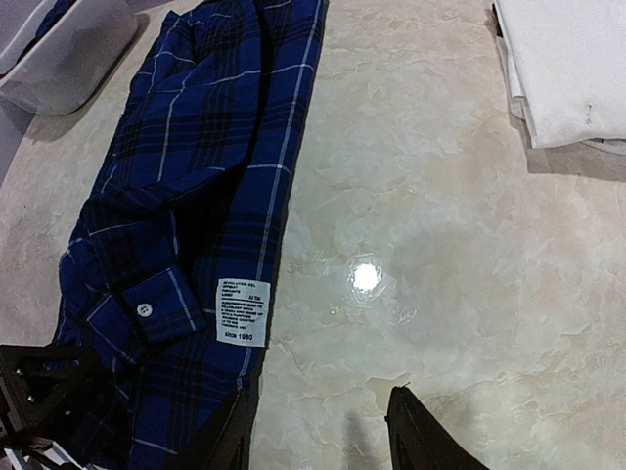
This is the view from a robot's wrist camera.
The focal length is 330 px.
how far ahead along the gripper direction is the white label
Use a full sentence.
In the gripper's forward direction, the gap from the tips to the white label measures 13.7 centimeters.
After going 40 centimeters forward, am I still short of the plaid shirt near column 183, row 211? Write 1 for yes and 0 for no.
0
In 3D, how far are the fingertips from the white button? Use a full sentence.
The straight-line distance between the gripper tips and the white button is 20.1 centimeters.
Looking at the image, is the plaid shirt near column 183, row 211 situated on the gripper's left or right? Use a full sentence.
The plaid shirt near column 183, row 211 is positioned to the gripper's left.
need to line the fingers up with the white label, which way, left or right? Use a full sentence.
The white label lies to the gripper's left.
